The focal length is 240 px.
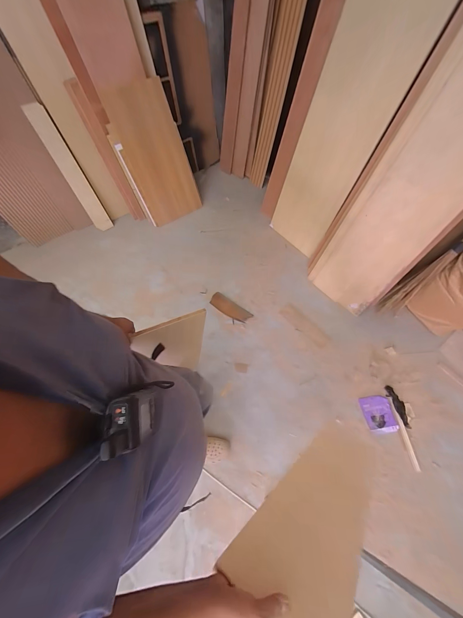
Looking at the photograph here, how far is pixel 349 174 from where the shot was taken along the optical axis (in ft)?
4.995

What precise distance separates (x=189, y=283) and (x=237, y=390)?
2.641 ft

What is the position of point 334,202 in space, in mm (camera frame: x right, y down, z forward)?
(728, -752, 1720)

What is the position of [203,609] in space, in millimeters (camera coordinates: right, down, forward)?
(-38, 406, 331)

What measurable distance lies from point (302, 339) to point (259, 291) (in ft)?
1.462

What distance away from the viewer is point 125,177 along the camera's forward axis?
71.27 inches

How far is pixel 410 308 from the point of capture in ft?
5.073

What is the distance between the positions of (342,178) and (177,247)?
49.52 inches

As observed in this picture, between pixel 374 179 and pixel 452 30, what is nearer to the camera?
pixel 452 30

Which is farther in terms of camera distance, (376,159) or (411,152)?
(376,159)

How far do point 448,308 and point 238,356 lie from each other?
4.153 feet

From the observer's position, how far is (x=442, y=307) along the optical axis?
1.441 metres

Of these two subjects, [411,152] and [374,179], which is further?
[374,179]

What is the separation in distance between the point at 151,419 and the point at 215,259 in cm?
169.2

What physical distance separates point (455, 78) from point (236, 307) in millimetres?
1409

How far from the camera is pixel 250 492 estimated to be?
1.193m

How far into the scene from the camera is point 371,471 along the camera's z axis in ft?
3.979

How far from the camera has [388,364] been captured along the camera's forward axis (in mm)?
1480

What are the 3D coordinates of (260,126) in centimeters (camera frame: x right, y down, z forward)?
(25.5, -162.4, 217.3)

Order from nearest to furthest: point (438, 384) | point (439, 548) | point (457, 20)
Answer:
point (457, 20) → point (439, 548) → point (438, 384)

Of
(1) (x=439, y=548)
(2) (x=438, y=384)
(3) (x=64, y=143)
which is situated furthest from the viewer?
(3) (x=64, y=143)

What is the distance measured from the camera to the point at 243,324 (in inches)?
64.66

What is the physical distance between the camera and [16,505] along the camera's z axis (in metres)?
0.153
